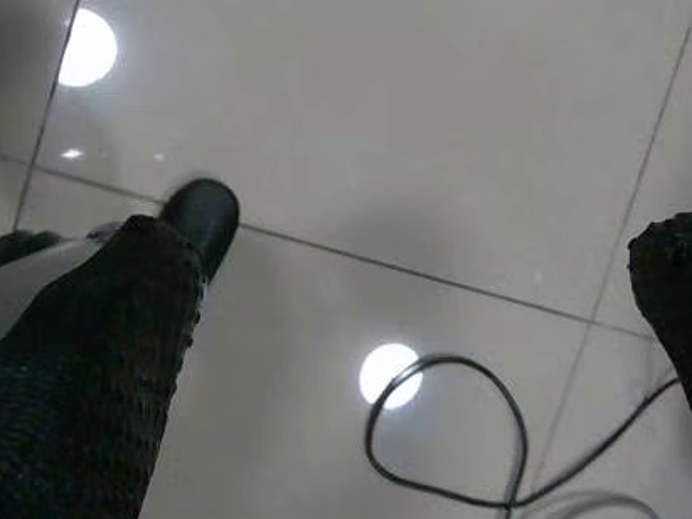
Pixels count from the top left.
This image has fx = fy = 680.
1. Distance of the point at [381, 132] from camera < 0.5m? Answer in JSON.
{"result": false}
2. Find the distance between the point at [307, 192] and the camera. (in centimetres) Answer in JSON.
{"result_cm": 62.9}
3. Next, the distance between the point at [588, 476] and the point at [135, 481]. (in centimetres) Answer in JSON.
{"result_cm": 74.7}
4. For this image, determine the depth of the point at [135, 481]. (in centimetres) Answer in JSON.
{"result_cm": 7.7}
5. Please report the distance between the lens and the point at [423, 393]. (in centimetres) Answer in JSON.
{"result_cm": 68.1}
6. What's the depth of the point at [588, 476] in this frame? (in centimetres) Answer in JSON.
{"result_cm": 73.7}
